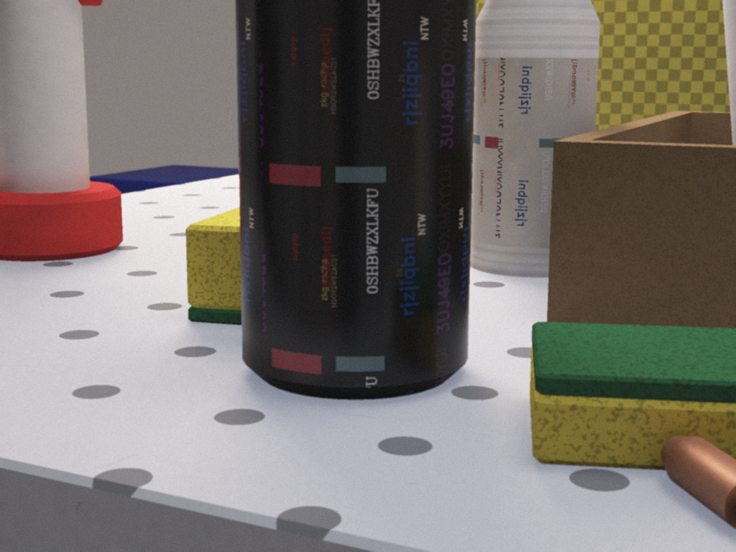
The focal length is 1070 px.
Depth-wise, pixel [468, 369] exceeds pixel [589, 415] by 0.10 meters.
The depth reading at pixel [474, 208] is 0.55 meters.
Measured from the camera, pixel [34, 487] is 0.29 meters away.
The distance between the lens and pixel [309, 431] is 0.31 meters.
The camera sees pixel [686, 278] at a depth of 0.42 meters.
